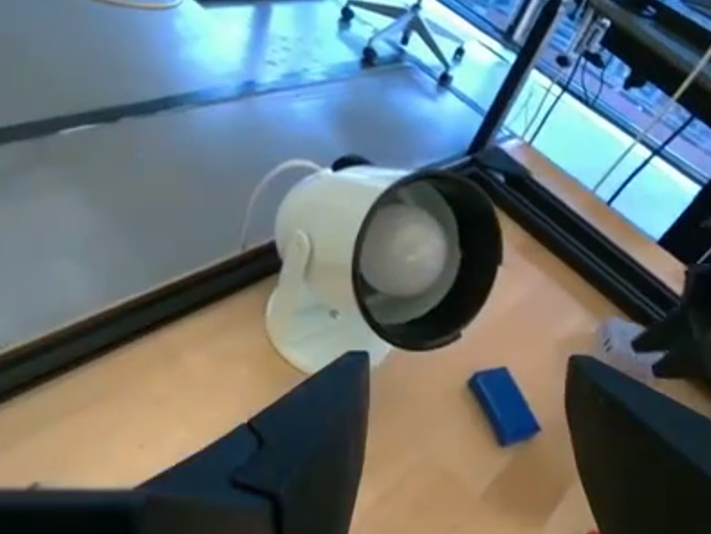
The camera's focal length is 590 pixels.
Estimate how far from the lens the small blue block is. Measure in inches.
About 18.7 inches
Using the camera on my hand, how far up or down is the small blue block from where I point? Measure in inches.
7.6 inches down
